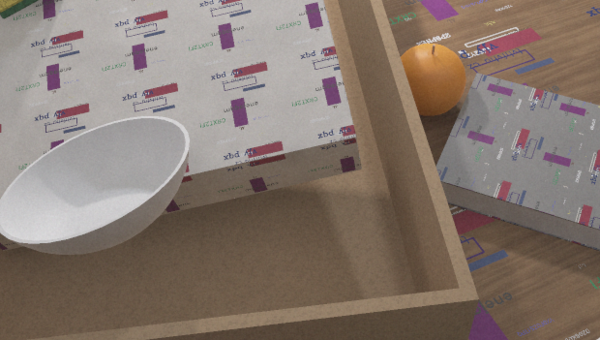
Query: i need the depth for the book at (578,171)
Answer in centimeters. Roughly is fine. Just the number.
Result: 73
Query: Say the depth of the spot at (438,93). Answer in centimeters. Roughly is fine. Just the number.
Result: 78
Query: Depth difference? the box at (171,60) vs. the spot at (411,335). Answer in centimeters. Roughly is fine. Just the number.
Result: 13
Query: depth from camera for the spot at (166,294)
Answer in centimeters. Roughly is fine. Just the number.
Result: 68
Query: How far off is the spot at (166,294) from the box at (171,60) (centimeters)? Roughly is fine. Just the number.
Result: 19
